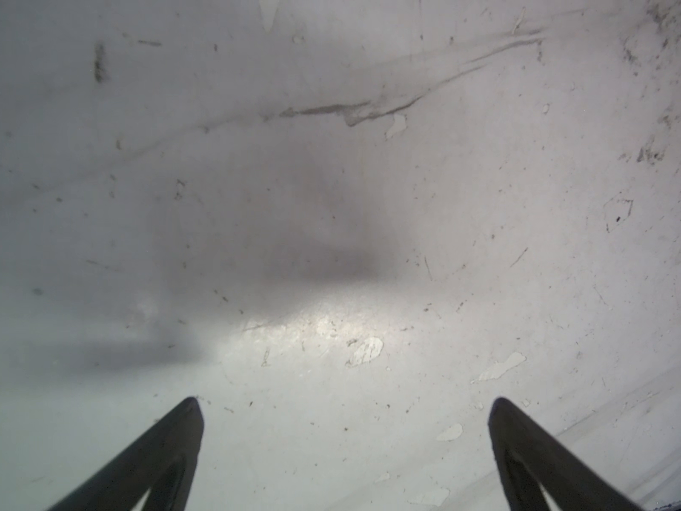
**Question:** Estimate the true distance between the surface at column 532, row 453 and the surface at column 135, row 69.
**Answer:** Looks like 149 millimetres.

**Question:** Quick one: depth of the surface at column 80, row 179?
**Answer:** Somewhere near 87 millimetres.

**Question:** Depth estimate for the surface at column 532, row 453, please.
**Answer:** About 76 millimetres.

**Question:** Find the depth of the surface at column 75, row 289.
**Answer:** Looks like 94 millimetres.

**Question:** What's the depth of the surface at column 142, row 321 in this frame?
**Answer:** Looks like 103 millimetres.

